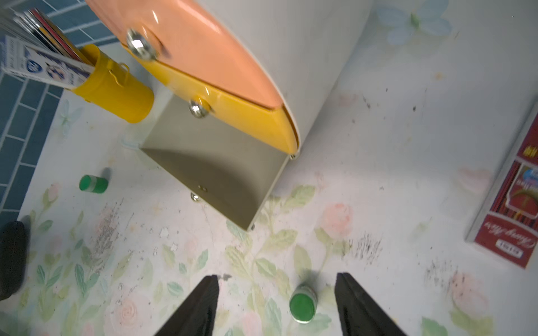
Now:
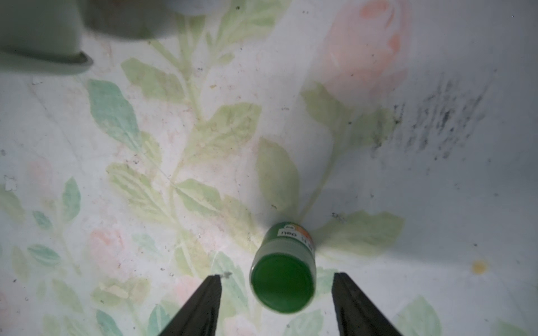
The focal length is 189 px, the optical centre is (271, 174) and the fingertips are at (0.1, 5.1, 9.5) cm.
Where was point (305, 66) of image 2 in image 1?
[315, 220]
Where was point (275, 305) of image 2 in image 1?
[298, 317]
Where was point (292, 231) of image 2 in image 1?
[308, 289]
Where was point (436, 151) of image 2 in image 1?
[367, 261]
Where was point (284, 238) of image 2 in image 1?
[304, 289]
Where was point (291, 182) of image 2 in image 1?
[308, 265]
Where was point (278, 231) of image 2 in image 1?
[301, 288]
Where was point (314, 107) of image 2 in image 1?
[318, 235]
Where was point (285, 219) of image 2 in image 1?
[304, 283]
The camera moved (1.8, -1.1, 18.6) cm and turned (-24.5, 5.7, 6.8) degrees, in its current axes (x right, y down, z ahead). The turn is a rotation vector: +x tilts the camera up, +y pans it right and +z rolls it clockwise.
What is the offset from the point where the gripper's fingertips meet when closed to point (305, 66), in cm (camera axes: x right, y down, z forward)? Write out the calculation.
In image 1: (315, 220)
Lens distortion: small, but non-square pixels can throw off triangulation
Estimated depth ≈ 10.4 cm
Right of the camera ≈ 1.9 cm
Down from the camera ≈ -5.6 cm
Offset = (right, down, depth) − fingertips = (1.9, -5.6, 10.4) − (0.1, 5.1, 9.5) = (1.8, -10.7, 0.9) cm
Between the fingers? no
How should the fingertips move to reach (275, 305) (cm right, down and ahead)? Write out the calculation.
In image 1: (298, 317)
Lens distortion: small, but non-square pixels can throw off triangulation
Estimated depth ≈ 9.3 cm
Right of the camera ≈ 0.2 cm
Down from the camera ≈ 6.0 cm
Offset = (right, down, depth) − fingertips = (0.2, 6.0, 9.3) − (0.1, 5.1, 9.5) = (0.1, 0.9, -0.2) cm
Between the fingers? yes
